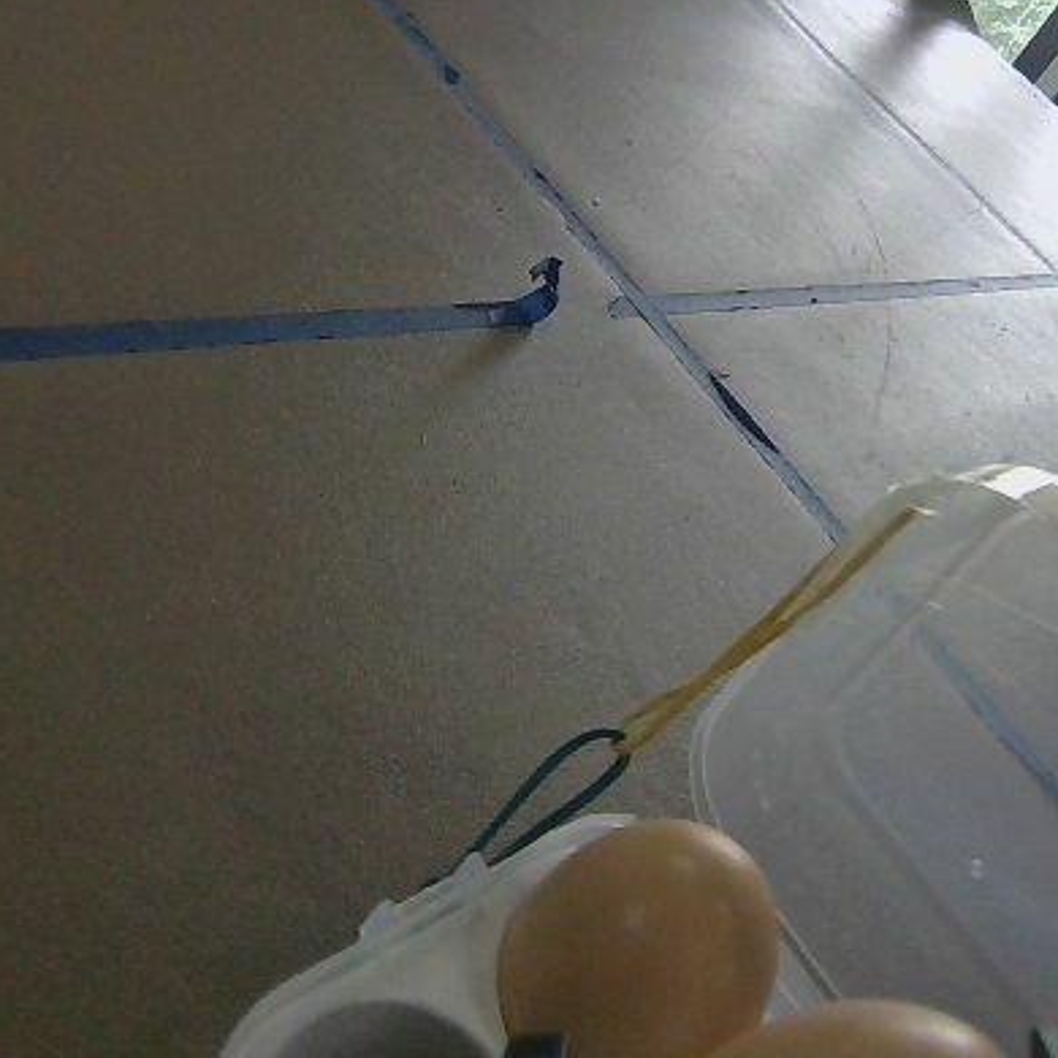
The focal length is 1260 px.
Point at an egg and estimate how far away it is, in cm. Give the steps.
Pixel: (641, 950)
Endpoints: (503, 938), (777, 938)
Apparent size = 777 - 503 = 274 px
Physical size ≈ 4.3 cm
Distance from the camera = focal length * physical size / apparent size = 1260 * 4.3 / 274 = 19.8 cm
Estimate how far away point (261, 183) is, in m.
0.384
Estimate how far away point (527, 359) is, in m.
0.394
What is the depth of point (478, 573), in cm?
31.4
